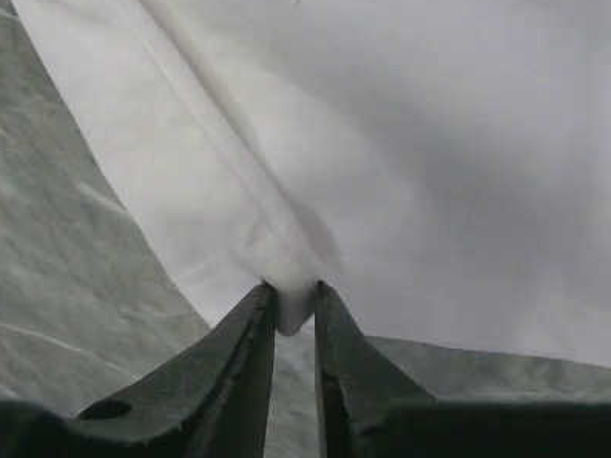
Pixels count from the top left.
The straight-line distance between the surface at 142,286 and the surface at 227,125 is 71 mm.
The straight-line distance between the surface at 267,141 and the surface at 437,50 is 45 mm.
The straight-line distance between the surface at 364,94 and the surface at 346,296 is 58 mm.
